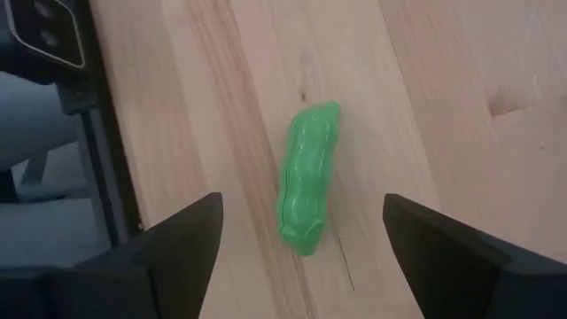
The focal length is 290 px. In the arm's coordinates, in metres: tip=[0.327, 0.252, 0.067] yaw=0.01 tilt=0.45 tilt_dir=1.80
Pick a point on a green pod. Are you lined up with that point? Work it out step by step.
Green pod: pixel (306, 167)
Where the gripper would land: (311, 197)
Offset right in the image ~ -0.003 m
Offset up in the image ~ 0.016 m
Image right, in the arm's axes = (cos(yaw), sin(yaw)) = (cos(0.01), sin(0.01)) = (1.000, 0.010)
Image up, in the arm's axes = (-sin(yaw), cos(yaw)) = (-0.010, 1.000)
Move = offset right * image right + offset up * image up = -0.003 * (1.000, 0.010) + 0.016 * (-0.010, 1.000) = (-0.003, 0.016) m
Goal = tip + move = (0.327, 0.252) + (-0.003, 0.016) = (0.324, 0.268) m
Distance to move = sqrt((-0.003)**2 + 0.016**2) = 0.016 m
Lined up (within 0.02 m)? 0.016 < 0.02, so yes
